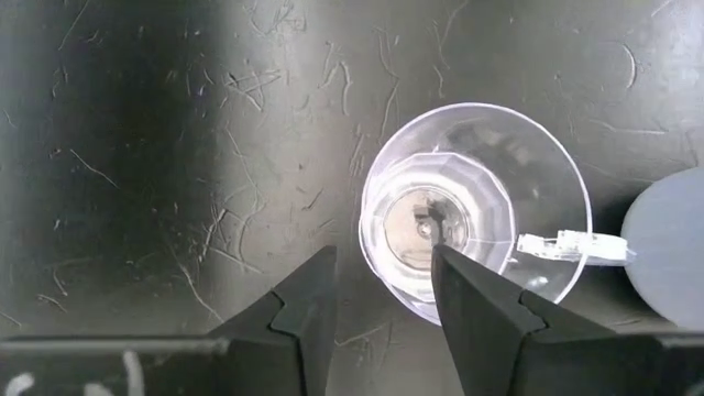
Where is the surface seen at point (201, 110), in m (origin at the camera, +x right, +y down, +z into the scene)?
(-0.086, -0.051, 0.199)

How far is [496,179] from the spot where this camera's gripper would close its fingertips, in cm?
7.7

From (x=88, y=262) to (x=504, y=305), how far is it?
206 millimetres

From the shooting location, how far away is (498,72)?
209 millimetres

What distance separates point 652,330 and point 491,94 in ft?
0.513

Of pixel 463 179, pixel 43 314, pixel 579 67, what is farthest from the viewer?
pixel 579 67

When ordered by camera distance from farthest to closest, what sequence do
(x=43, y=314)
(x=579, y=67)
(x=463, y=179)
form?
(x=579, y=67), (x=43, y=314), (x=463, y=179)

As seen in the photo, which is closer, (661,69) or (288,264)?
(288,264)

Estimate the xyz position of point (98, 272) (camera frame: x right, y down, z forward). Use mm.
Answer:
(-135, 37, 185)

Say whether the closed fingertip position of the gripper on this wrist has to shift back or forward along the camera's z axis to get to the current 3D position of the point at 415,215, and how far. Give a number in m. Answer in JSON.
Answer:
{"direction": "forward", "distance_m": 0.055}

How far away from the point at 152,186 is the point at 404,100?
148 millimetres

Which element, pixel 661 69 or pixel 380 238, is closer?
pixel 380 238

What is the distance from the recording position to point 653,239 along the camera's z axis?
171 millimetres

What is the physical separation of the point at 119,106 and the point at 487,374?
0.726 feet

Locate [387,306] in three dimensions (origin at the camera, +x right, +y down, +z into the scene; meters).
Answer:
(0.017, 0.055, 0.188)

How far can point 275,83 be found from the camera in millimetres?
203

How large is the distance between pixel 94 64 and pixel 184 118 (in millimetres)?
62

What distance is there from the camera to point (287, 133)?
0.654 ft

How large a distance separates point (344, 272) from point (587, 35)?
0.204m

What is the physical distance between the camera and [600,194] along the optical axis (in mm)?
201

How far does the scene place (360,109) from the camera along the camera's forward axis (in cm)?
20.3

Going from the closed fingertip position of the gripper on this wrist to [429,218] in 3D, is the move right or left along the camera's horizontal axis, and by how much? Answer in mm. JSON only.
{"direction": "right", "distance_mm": 24}

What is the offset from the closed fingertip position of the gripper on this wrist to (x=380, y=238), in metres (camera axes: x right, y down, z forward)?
(0.001, -0.003, 0.053)

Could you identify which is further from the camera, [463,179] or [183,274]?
[183,274]

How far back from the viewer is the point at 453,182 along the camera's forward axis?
0.525ft

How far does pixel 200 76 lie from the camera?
0.202 metres

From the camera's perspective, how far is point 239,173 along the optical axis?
19.5 cm
